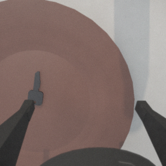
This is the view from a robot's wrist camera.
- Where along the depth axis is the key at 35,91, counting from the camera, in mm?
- 174 millimeters
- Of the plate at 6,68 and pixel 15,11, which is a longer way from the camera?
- The plate at 6,68
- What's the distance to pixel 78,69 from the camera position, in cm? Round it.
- 17 centimeters
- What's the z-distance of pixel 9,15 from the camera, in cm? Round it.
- 15 centimeters
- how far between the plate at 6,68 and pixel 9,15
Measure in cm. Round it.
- 6 centimeters
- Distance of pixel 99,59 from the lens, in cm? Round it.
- 16 centimeters
